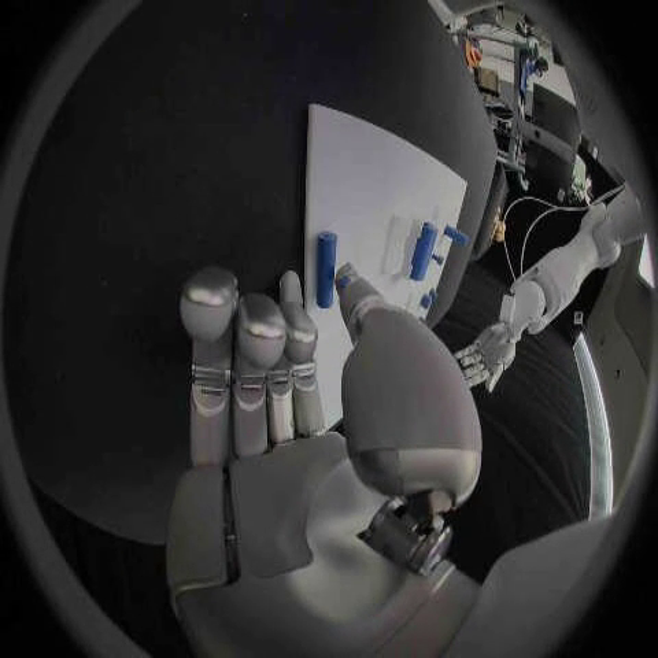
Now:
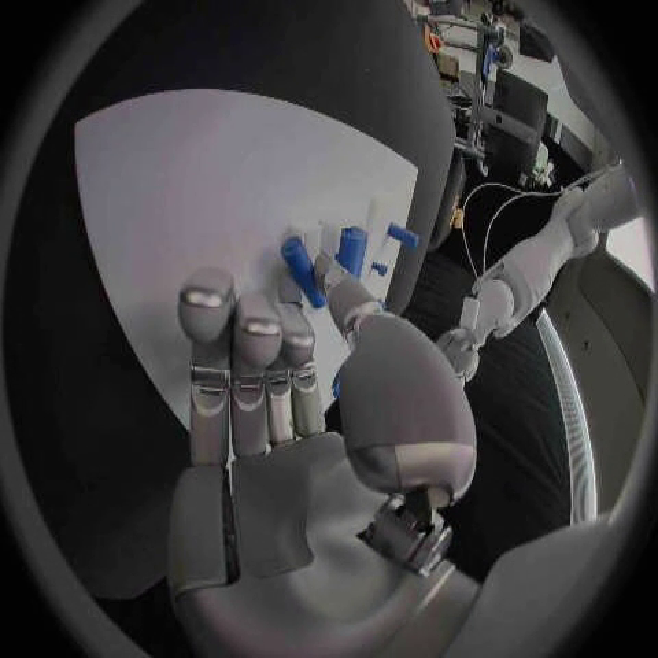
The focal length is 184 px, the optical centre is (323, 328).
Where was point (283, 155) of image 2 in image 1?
[397, 167]
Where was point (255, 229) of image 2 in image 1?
[379, 208]
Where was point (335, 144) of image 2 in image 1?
[420, 164]
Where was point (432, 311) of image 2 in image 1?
[469, 322]
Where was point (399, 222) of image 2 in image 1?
[451, 225]
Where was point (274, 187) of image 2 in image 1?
[391, 185]
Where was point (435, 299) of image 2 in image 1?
[473, 310]
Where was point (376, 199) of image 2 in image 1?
[438, 204]
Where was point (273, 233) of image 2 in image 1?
[386, 214]
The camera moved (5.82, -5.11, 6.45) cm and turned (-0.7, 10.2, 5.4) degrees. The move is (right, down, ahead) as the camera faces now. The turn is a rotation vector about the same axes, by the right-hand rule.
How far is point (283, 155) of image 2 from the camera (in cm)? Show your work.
Same point in image 1: (397, 167)
Lens distortion: too large to triangulate
Depth ~ 9.2 cm
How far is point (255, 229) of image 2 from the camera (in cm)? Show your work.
Same point in image 1: (379, 208)
Lens distortion: too large to triangulate
Depth ~ 10.3 cm
